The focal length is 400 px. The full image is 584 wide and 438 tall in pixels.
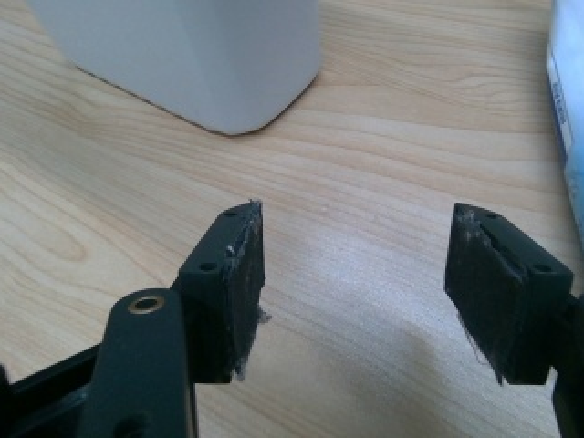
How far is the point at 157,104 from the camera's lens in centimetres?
19.2

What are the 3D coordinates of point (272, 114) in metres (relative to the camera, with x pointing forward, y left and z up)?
(0.176, 0.008, 0.046)

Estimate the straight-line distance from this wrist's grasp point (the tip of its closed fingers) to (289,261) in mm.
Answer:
37

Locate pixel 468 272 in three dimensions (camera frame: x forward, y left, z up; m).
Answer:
(0.087, -0.040, -0.012)

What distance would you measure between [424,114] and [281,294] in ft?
0.342

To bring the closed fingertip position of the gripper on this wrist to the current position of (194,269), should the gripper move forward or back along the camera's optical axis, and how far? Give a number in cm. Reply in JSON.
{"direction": "back", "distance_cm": 3.8}

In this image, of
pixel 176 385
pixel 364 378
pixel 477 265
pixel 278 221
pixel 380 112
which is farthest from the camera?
pixel 380 112

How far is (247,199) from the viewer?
16.0 cm

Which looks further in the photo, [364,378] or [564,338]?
[364,378]

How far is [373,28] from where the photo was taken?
0.217m

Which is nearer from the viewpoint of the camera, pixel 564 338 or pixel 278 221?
pixel 564 338

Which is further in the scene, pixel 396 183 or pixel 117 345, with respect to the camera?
pixel 396 183

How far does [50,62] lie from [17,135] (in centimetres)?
5.9

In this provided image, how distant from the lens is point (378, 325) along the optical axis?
12.5cm

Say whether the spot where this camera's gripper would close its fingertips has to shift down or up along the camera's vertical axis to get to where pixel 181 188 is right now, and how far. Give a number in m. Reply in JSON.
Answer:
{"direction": "up", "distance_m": 0.019}

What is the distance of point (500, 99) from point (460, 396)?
133 millimetres

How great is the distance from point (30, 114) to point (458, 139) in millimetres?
208

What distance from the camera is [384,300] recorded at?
129 mm

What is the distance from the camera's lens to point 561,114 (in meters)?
0.144

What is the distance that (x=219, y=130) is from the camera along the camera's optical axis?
175 millimetres

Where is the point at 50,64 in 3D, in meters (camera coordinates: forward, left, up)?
(0.232, 0.134, 0.086)

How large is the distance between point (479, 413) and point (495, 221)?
0.060 meters

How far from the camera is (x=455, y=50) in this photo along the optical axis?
198 millimetres

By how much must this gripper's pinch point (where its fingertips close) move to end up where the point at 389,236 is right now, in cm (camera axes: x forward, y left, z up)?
(3.1, -1.8, 0.0)

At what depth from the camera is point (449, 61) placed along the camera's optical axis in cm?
19.3

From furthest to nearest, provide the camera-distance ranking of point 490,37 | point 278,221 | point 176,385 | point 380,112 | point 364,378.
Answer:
point 490,37, point 380,112, point 278,221, point 364,378, point 176,385

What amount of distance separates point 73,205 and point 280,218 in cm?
8.6
